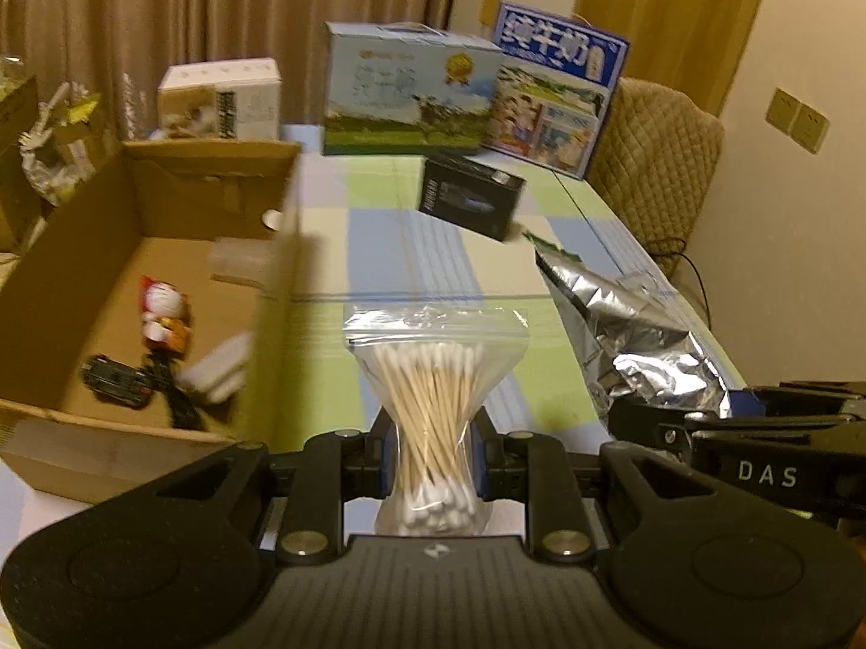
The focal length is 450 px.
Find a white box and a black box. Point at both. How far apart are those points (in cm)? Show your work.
White box: pixel (220, 100), depth ≈ 52.8 cm
Black box: pixel (469, 202), depth ≈ 55.4 cm
Offset across the image ≈ 37.9 cm
Depth offset = 55.4 - 52.8 = 2.6 cm
Total distance = √(offset across the image² + depth offset²) = √(37.9² + 2.6²) = 38.0 cm
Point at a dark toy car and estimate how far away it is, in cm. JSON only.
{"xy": [118, 388], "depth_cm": 29.1}
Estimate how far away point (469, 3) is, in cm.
112.2
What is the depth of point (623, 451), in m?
0.088
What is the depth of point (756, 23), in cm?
69.9
